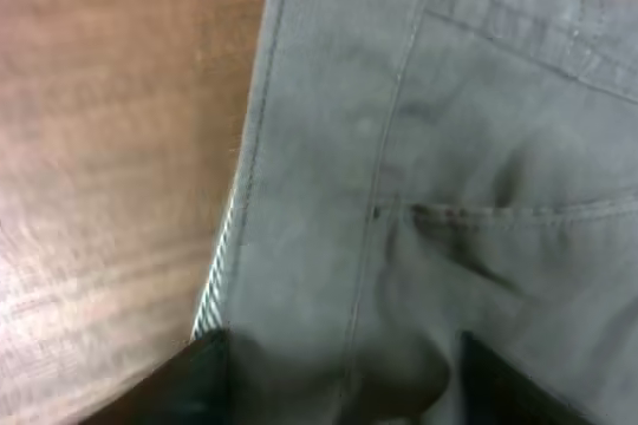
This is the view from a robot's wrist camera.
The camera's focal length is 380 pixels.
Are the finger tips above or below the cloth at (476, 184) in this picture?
below
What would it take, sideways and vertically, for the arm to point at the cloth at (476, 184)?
47 mm to the right / 23 mm up
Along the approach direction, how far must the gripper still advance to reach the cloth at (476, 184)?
roughly 52 mm
